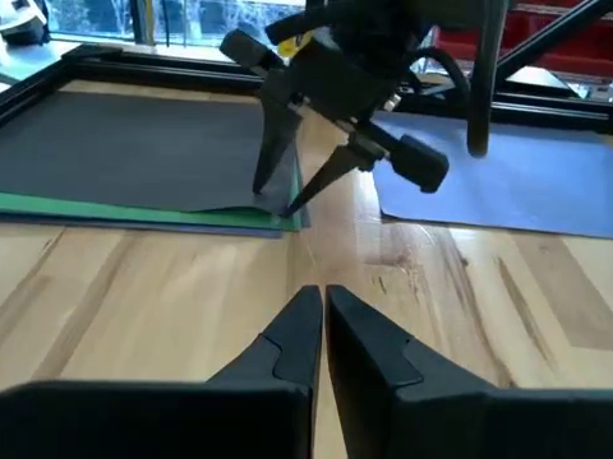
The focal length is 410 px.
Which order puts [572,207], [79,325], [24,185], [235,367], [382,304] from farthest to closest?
[572,207]
[24,185]
[382,304]
[79,325]
[235,367]

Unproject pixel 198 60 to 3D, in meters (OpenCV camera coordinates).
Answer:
(-0.153, -0.239, 0.575)

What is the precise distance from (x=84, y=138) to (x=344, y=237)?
0.935ft

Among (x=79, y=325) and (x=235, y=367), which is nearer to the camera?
(x=235, y=367)

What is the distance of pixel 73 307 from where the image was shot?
0.24 metres

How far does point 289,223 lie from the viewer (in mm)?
332

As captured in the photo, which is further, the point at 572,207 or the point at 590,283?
the point at 572,207

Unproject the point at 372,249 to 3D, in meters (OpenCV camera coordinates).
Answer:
(0.050, 0.015, 0.321)

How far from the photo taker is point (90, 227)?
0.30m

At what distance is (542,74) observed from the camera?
63.8 cm

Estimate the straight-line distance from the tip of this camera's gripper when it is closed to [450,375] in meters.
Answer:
0.05

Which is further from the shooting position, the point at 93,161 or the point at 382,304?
the point at 93,161

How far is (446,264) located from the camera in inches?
12.41

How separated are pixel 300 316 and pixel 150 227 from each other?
257 mm

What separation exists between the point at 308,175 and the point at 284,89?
12.1 centimetres

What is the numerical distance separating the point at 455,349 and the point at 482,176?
9.25 inches

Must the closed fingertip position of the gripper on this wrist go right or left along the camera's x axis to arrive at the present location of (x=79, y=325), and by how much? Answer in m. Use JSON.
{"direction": "left", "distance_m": 0.138}

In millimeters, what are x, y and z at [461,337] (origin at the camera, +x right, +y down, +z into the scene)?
(96, 67, 262)

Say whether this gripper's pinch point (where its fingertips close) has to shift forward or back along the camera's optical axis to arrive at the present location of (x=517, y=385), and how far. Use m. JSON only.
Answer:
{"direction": "forward", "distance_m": 0.129}

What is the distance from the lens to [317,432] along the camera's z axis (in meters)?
0.20

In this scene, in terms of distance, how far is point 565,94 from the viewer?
58.8 cm

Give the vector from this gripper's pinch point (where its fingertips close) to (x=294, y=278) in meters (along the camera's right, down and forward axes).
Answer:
(-0.013, 0.014, 0.177)

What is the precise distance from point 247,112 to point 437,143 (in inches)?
8.90

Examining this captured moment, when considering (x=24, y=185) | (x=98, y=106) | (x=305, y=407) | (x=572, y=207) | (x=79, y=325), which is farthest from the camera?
(x=98, y=106)

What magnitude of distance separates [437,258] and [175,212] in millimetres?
208

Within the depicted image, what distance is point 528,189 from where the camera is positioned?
1.369ft

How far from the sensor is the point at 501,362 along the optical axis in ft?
0.82
